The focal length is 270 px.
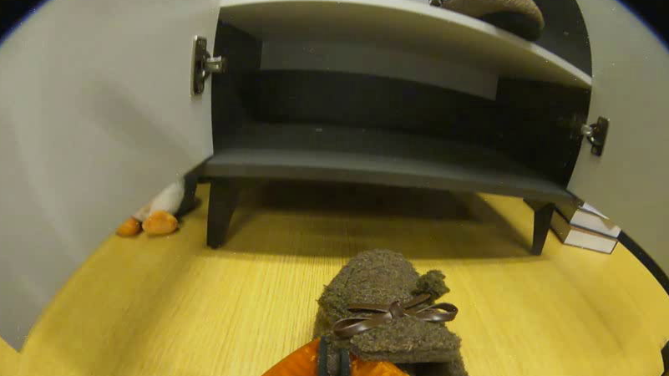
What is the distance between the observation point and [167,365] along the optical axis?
14.4cm

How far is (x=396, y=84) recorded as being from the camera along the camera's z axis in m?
0.443

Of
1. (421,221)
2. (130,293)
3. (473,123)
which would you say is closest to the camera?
(130,293)

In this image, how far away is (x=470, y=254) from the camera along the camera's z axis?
32.9 centimetres

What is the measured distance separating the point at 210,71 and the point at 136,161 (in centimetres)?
12.4

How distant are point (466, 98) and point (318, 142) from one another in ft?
1.095

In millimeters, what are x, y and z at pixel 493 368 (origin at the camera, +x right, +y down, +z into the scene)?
(154, 186, 162)

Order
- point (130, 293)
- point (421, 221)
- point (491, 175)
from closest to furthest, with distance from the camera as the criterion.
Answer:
point (130, 293)
point (491, 175)
point (421, 221)

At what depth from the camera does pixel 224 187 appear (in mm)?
274

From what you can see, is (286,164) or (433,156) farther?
(433,156)

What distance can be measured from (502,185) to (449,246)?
0.453 ft

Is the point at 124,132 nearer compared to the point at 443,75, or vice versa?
the point at 124,132

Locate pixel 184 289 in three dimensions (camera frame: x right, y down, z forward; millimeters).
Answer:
(-161, 116, 231)

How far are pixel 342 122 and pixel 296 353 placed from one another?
1.425ft

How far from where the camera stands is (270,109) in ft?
1.523

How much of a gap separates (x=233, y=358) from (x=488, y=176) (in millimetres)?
330

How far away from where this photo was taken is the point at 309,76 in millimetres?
438

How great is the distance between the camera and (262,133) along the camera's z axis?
34.0 cm

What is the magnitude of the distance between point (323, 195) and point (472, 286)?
27.9 centimetres

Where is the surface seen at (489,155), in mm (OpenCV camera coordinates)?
(247, -67, 379)

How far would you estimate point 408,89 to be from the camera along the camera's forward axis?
44.6cm

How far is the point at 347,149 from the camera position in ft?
0.985
